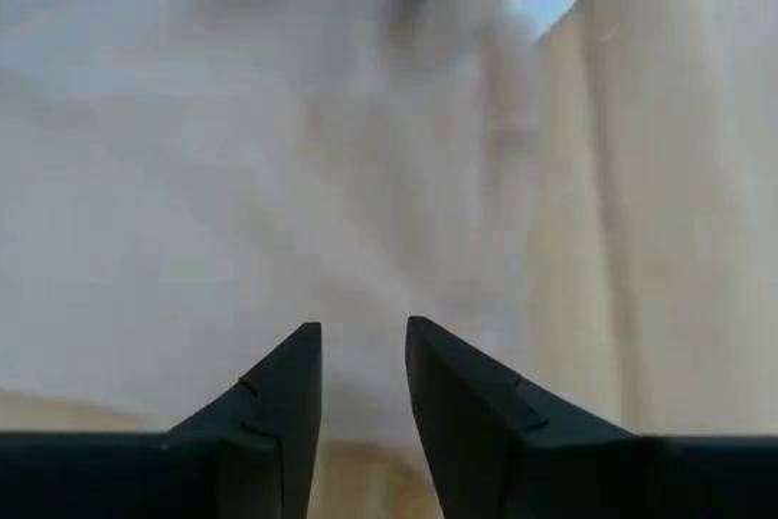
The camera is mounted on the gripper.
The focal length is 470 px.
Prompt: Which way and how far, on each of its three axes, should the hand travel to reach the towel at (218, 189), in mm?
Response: 50 mm to the left, 22 mm up, 76 mm forward.

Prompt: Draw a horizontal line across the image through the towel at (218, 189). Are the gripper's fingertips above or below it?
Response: Below.

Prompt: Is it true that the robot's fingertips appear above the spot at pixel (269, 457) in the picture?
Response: Yes.

